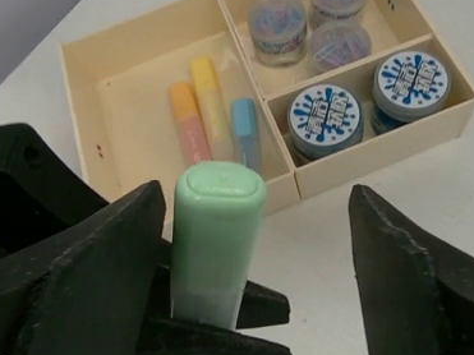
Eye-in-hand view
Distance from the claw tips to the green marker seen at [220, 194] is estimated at 2.6 centimetres.
